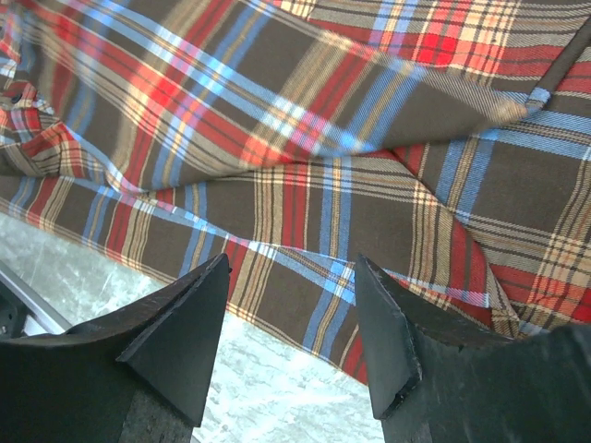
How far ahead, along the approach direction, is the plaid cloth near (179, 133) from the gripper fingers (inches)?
5.2 in

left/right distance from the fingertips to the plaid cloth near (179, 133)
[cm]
left: 8.5 cm

